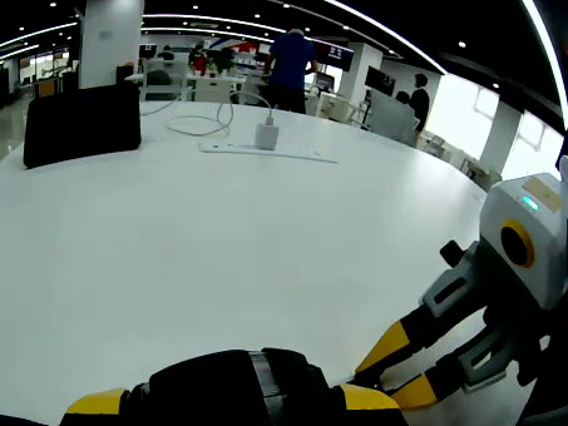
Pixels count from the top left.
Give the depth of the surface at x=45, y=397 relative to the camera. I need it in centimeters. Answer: Looks like 8.2 centimeters.
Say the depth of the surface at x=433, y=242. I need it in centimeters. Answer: Its depth is about 39.3 centimeters.
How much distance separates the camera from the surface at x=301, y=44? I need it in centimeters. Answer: The surface at x=301, y=44 sits about 260.1 centimeters away.
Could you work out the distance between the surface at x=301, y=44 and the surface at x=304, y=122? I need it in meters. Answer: Straight line: 2.278 meters.
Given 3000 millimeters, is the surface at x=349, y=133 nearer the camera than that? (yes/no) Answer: Yes.
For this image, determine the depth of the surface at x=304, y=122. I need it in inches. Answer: It's about 38.2 inches away.
